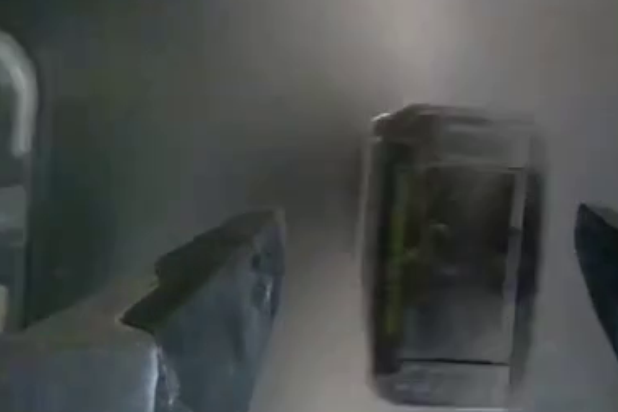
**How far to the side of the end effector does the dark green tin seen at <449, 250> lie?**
Right 3 mm.

